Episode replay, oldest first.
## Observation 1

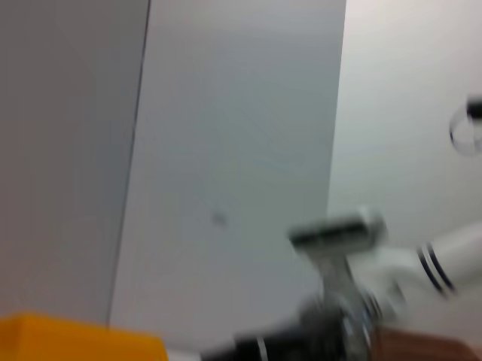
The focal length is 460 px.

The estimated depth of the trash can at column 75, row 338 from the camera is 53.5 centimeters.
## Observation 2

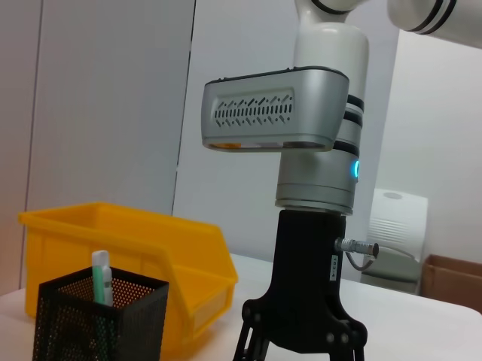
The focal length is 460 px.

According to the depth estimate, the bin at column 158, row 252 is 43.9 centimeters from the camera.
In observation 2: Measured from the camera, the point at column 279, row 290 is 31.8 centimeters away.
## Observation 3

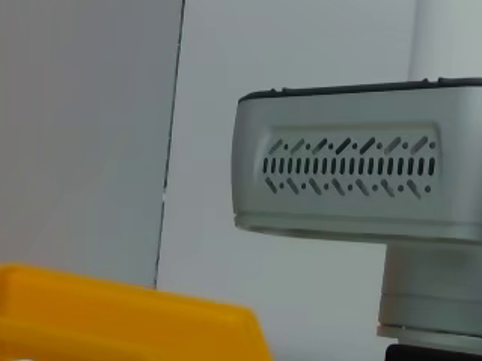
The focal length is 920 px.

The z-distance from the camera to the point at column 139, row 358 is 43.1 centimeters.
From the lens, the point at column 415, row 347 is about 29.8 centimeters away.
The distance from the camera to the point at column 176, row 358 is 56.7 centimeters.
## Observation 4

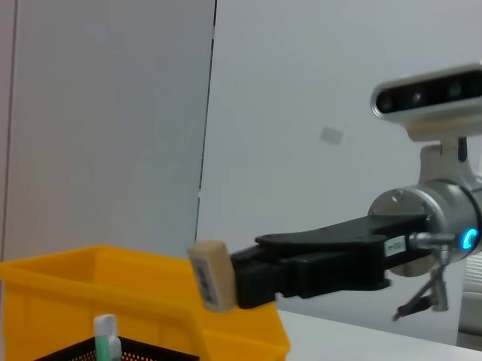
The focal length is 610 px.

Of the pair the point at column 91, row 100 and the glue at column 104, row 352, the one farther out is the point at column 91, row 100.
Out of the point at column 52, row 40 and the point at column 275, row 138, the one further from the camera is the point at column 275, row 138.
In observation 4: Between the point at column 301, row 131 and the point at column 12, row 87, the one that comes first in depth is the point at column 12, row 87.
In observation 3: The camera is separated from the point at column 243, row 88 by 93.1 centimeters.
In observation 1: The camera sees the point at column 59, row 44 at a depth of 67.8 centimeters.
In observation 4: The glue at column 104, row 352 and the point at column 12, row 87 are 31.6 centimeters apart.
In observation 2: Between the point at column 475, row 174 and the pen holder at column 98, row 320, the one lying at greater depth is the point at column 475, row 174.
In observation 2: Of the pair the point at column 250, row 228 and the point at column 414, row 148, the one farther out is the point at column 414, row 148.
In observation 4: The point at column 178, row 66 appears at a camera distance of 85.1 centimeters.
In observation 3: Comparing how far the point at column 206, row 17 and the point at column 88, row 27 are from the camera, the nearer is the point at column 88, row 27.
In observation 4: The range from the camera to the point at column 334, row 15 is 87.4 centimeters.
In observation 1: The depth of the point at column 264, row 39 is 89.0 centimeters.
